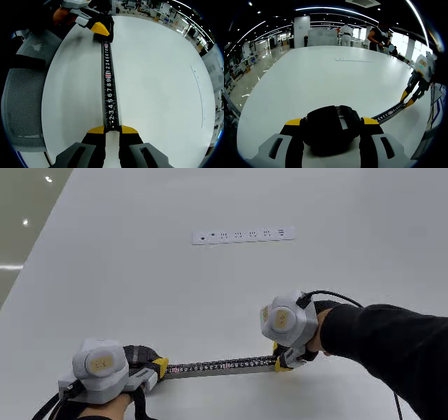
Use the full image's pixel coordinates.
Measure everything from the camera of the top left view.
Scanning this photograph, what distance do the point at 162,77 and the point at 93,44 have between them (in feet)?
0.711

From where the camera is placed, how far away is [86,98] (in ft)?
0.469

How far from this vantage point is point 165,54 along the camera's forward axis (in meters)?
0.189

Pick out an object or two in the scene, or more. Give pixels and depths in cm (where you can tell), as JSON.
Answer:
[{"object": "mesh chair", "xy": [24, 101]}, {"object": "blade", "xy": [109, 91], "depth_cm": 12.7}]

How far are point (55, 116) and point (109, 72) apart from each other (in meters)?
0.161

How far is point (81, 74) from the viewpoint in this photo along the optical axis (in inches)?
6.30

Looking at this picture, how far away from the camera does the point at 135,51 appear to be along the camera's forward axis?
183 mm

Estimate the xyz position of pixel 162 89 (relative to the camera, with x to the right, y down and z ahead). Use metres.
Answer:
(0.121, 0.000, 0.150)

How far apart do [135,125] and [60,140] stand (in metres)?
0.175

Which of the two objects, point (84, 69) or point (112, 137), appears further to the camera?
point (84, 69)

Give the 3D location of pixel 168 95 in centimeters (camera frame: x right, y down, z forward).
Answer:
(13.7, 1.4, 14.6)

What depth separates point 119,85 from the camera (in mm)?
151

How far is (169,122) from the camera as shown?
126 millimetres

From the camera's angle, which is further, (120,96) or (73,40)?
(73,40)

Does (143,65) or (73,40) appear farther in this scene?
(73,40)

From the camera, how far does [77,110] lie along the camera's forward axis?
135 mm

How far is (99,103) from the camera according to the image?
140 millimetres

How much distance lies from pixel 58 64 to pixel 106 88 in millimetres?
175
